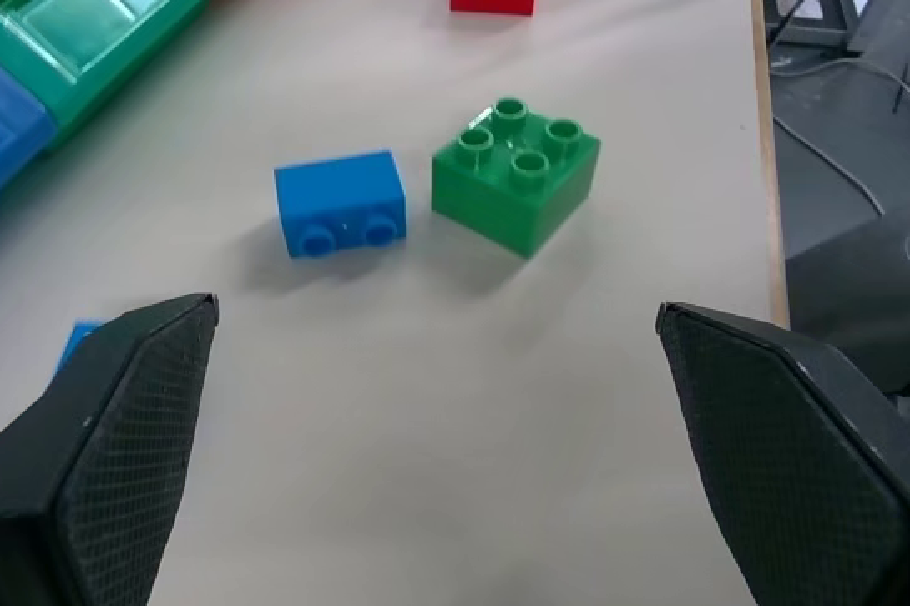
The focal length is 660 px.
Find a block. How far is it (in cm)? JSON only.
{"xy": [513, 176], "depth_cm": 15.7}
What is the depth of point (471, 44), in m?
0.231
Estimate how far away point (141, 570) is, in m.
0.071
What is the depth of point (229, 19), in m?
0.252
